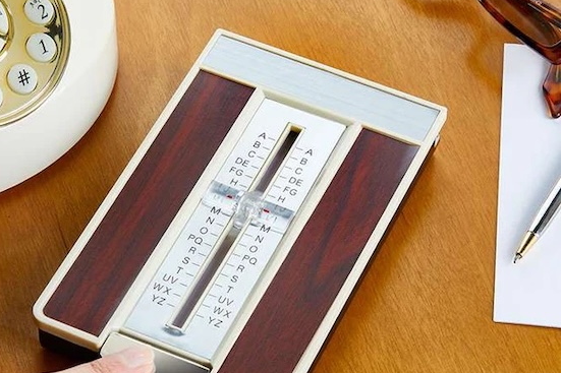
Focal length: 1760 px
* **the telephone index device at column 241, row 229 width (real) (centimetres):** 10.9
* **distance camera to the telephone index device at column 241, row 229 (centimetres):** 73.7
